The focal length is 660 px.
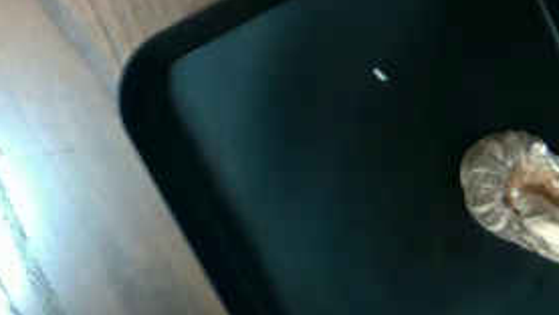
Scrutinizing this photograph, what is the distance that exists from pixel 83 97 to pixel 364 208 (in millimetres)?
128

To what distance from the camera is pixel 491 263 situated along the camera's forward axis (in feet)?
0.98

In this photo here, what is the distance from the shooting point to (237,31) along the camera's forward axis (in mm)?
269

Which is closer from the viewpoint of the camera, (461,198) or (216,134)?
(216,134)

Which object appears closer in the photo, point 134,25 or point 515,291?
point 134,25

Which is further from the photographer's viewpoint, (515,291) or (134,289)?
(515,291)

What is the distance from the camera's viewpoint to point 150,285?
0.28m

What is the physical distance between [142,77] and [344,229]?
10.8cm

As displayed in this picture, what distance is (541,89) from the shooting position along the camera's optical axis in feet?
0.96

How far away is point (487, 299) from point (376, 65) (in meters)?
0.12

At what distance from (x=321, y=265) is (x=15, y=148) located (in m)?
0.14

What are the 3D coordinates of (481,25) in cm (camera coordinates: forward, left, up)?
(28.5, -8.3, 5.5)

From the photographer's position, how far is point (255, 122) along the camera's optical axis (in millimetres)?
275

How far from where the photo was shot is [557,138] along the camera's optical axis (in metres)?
0.30

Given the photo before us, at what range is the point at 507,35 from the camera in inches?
11.30

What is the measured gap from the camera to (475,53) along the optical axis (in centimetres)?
28.6

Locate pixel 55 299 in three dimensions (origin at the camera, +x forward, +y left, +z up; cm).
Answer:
(27.3, 9.7, -6.1)

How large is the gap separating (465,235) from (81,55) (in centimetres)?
18.1

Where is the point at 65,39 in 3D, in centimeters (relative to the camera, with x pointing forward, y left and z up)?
(26.1, 8.8, 4.8)

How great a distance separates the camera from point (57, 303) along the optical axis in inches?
10.75

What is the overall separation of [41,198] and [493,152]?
0.613 ft
